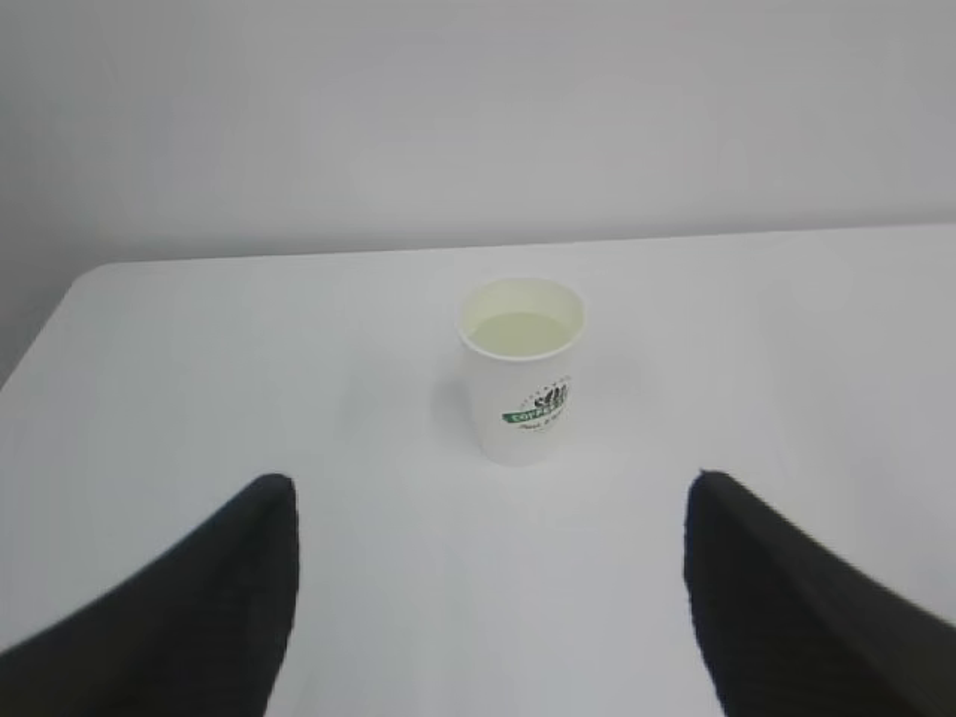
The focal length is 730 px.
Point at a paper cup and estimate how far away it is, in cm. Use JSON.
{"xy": [519, 324], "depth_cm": 49.4}
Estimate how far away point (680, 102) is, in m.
0.65
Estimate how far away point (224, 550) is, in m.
0.09
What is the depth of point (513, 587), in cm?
42.7
